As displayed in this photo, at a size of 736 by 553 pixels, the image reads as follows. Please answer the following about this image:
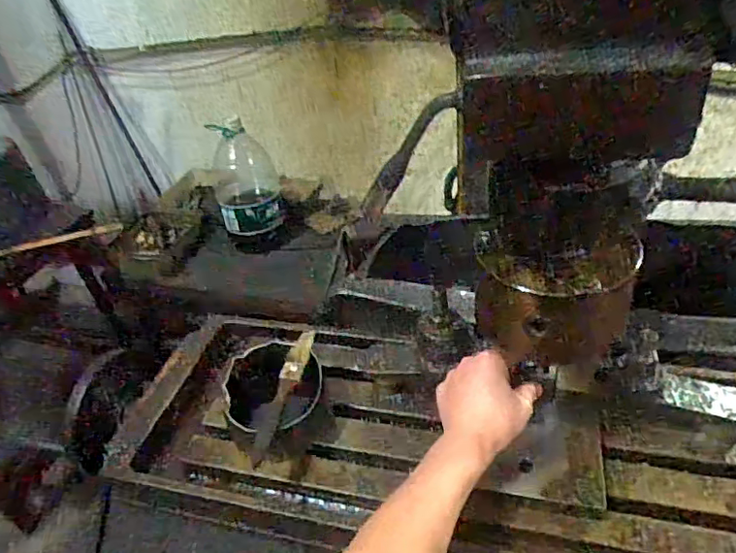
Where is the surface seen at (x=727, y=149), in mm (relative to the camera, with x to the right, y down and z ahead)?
(932, -328, 1443)

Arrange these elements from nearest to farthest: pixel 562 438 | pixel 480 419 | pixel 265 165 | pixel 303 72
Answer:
pixel 480 419 → pixel 562 438 → pixel 265 165 → pixel 303 72

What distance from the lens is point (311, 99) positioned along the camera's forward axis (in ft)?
6.090

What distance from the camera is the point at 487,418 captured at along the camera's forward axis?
0.441m

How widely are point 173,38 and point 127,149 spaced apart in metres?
0.459

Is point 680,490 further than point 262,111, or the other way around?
point 262,111

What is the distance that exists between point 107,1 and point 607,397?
185.1 cm

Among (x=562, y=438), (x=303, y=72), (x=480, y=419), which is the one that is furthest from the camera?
(x=303, y=72)

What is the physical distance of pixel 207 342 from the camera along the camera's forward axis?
2.230 feet

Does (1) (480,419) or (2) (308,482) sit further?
(2) (308,482)

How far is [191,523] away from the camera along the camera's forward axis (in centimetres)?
46.2

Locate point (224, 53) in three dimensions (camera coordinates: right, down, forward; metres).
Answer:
(-0.470, -0.729, 1.814)

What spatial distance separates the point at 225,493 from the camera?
0.509 metres

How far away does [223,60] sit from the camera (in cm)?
182.7

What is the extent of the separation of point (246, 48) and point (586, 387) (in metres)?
1.640

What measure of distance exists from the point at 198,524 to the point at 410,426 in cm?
22.7

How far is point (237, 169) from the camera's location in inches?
58.41

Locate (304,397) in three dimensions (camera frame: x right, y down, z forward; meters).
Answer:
(-0.063, 0.121, 0.555)

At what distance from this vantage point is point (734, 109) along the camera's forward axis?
4.608 feet

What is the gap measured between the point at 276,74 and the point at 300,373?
1.491 m

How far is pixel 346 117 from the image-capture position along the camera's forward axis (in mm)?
1884

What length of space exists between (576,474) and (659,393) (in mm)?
107

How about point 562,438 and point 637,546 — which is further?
point 562,438
